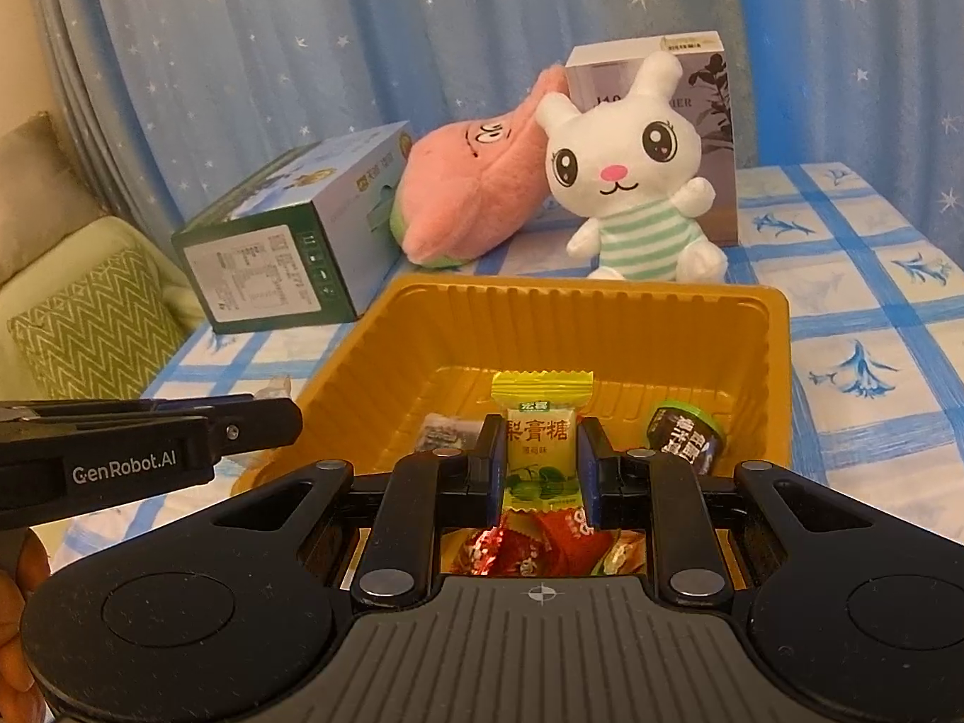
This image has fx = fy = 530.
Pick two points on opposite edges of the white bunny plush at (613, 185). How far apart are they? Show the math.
True span ≈ 11.4 cm
Edge pixels: (557, 200), (699, 164)
Apparent span = √((699 − 557)² + (200 − 164)²) = 146 px
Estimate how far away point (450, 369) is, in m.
0.393
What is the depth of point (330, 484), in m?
0.083
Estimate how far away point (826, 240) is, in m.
0.445
